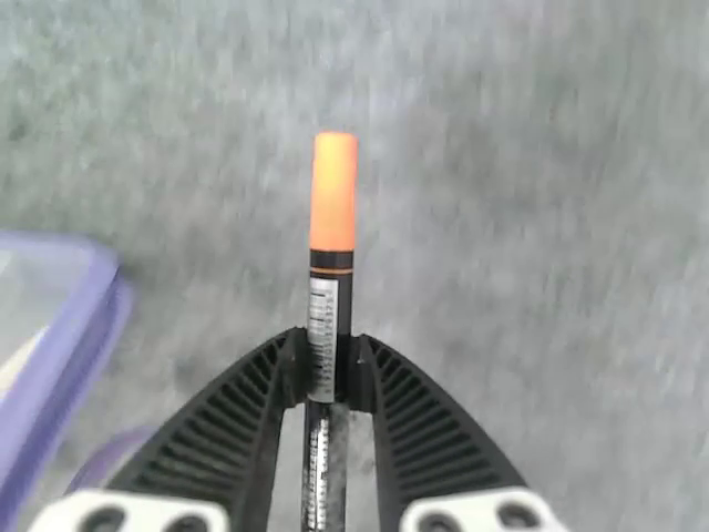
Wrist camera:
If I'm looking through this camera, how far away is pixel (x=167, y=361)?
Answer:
~212 millimeters
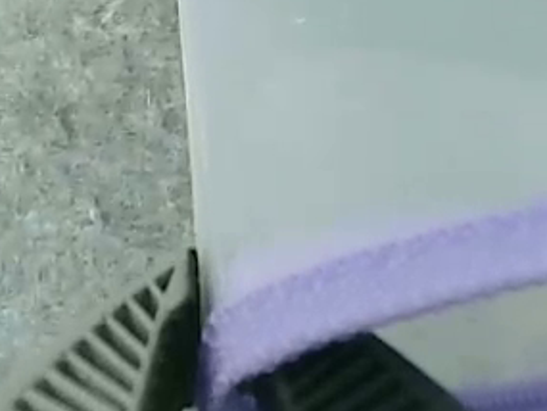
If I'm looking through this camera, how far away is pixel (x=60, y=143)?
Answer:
~272 millimeters
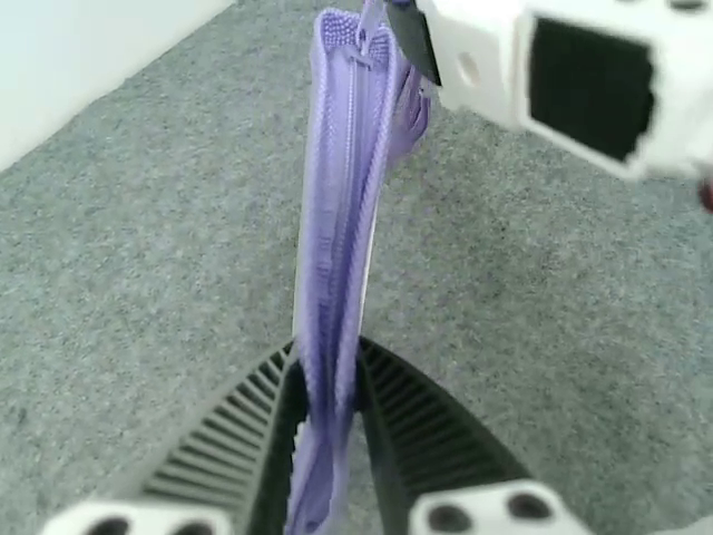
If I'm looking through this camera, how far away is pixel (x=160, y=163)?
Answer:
~412 millimeters
